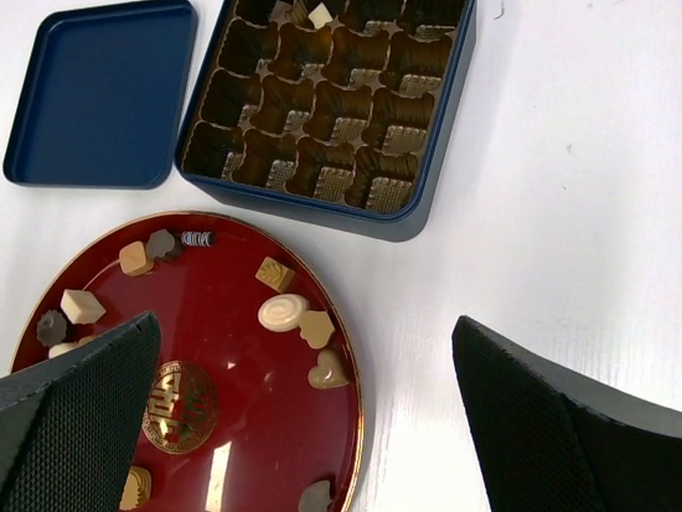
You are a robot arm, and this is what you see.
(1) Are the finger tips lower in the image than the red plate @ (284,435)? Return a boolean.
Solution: False
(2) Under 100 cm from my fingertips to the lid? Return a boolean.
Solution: True
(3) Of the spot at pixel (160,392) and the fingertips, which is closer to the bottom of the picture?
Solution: The spot at pixel (160,392)
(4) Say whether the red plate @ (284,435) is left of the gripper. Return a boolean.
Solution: True
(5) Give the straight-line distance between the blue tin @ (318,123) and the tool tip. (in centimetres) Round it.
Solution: 25
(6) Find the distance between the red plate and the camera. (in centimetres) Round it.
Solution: 35
